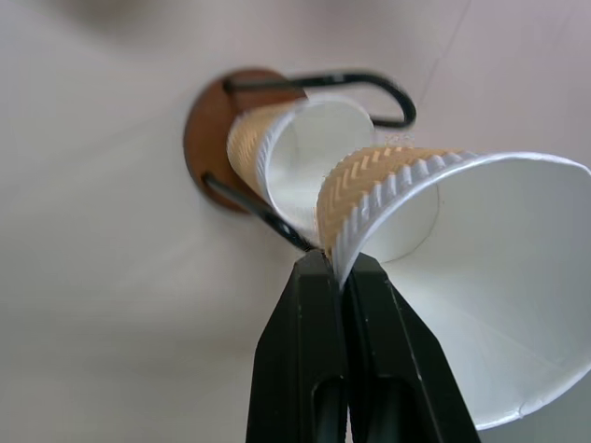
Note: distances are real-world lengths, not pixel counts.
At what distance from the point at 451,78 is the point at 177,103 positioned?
0.935 ft

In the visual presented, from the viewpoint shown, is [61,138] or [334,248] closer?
[334,248]

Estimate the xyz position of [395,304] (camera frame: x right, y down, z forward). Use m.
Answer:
(0.018, 0.015, 0.068)

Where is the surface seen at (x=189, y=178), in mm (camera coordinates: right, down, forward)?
(-77, -31, 270)

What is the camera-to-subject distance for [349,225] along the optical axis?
0.082 metres

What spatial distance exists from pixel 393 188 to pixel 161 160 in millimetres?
214

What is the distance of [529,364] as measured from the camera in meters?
0.097

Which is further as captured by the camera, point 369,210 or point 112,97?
point 112,97

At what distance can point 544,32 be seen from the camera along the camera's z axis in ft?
1.451

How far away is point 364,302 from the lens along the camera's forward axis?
0.069 meters

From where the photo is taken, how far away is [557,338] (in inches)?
3.79

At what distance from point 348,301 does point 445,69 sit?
0.376 meters

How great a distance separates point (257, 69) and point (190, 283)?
17.5 cm

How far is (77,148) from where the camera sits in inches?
9.02

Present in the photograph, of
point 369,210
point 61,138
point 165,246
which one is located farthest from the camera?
point 165,246

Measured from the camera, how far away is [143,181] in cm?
25.6

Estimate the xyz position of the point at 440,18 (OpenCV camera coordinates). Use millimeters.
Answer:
(138, -194, 351)

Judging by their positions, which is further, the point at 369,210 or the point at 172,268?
the point at 172,268

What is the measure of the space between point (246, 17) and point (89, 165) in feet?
0.485

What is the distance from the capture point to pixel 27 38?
0.660 ft

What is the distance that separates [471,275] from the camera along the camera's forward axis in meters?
0.124

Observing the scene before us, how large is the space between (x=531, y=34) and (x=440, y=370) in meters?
0.510

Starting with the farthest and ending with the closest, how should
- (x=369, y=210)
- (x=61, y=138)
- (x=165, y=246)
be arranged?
1. (x=165, y=246)
2. (x=61, y=138)
3. (x=369, y=210)
